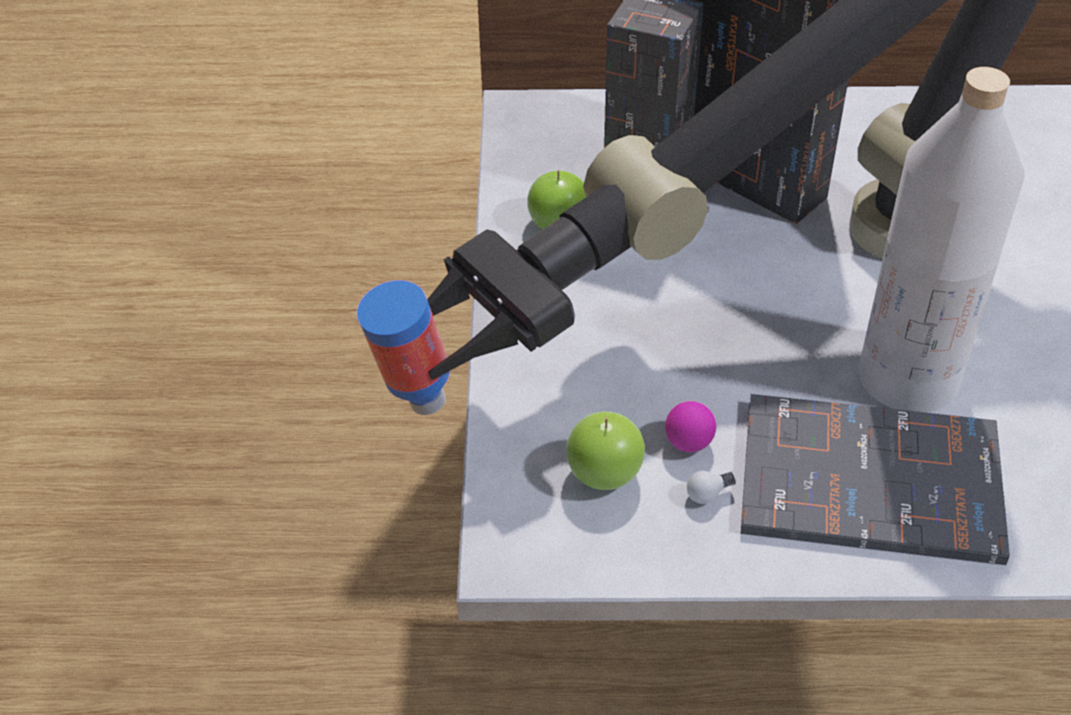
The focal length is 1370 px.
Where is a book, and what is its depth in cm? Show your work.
Pixel: (874, 479)
Opposite edges: (745, 465), (1003, 493)
Span in the image = √((1003 − 745)² + (493 − 465)²) = 260 px
Real span ≈ 20.7 cm
Distance = focal length × real span / span in the image = 1370 × 20.7 / 260 = 109.1 cm
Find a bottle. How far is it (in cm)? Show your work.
Pixel: (404, 343)
Opposite edges: (376, 361), (438, 335)
Span in the image = √((438 − 376)² + (361 − 335)²) = 67 px
Real span ≈ 5.2 cm
Distance = focal length × real span / span in the image = 1370 × 5.2 / 67 = 106.3 cm
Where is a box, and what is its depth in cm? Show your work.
Pixel: (651, 68)
Opposite edges: (606, 73), (697, 75)
Span in the image = √((697 − 606)² + (75 − 73)²) = 91 px
Real span ≈ 8.9 cm
Distance = focal length × real span / span in the image = 1370 × 8.9 / 91 = 134.0 cm
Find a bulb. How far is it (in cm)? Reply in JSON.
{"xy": [708, 486], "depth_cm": 109.6}
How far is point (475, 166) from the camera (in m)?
2.446
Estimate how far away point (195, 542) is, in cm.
188.4
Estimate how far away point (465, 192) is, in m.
2.396
